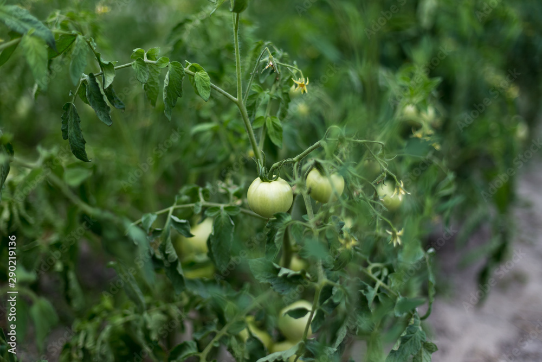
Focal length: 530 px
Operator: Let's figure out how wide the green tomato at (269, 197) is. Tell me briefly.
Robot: About 47mm, judging by the image.
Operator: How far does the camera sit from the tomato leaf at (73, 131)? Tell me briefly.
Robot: The camera is 542mm from the tomato leaf at (73, 131).
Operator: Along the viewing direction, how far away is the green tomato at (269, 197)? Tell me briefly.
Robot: It's about 542mm away.
